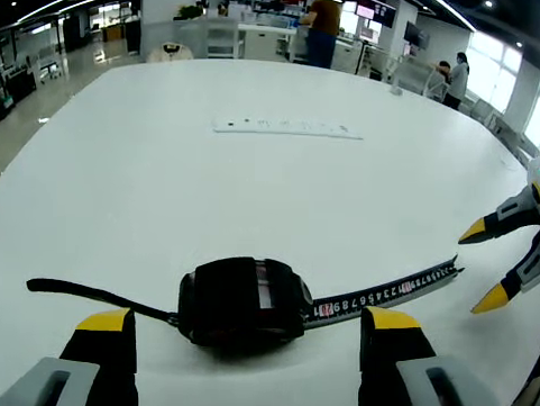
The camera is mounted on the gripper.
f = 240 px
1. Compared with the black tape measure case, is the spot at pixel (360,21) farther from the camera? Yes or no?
Yes.
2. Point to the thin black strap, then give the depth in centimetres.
(94,292), 16.7 centimeters
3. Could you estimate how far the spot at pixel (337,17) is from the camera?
227.3 centimeters.
